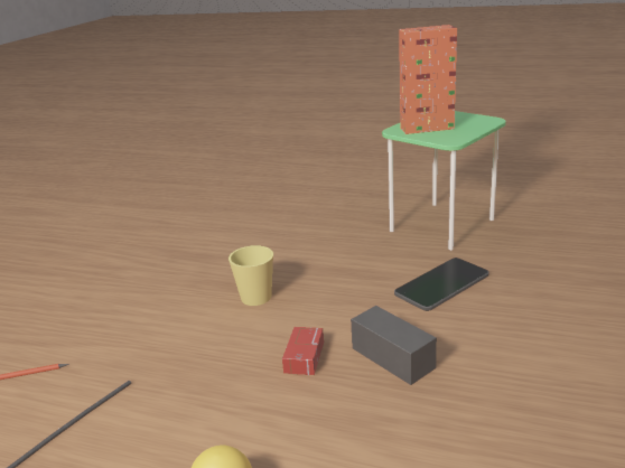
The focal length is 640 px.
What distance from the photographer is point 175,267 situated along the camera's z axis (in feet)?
3.83

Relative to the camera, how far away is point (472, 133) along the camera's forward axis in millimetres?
1105

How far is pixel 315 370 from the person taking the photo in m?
0.87

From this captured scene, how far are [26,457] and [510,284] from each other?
28.93 inches

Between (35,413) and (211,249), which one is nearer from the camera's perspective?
(35,413)

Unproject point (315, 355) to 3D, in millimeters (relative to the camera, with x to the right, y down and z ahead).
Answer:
(4, 164, 866)

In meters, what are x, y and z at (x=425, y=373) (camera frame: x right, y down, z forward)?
(0.148, 0.184, 0.842)

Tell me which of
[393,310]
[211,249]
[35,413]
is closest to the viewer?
[35,413]

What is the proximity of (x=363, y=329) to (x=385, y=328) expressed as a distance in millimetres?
32

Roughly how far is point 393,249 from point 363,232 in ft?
0.30

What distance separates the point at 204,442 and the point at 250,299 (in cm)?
29.8

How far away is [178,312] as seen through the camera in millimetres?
1028

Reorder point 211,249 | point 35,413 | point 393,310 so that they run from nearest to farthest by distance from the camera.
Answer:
1. point 35,413
2. point 393,310
3. point 211,249

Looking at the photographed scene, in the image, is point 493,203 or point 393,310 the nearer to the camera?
point 393,310

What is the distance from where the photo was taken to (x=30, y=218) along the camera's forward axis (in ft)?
4.65

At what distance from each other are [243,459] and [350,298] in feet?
1.34

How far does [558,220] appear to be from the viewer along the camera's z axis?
122.8 cm

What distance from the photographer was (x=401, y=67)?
109.9 cm

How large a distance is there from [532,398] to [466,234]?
45.6 cm

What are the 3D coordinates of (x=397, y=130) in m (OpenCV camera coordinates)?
(0.152, -0.187, 1.151)

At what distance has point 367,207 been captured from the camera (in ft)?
4.41

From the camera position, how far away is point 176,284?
1109mm
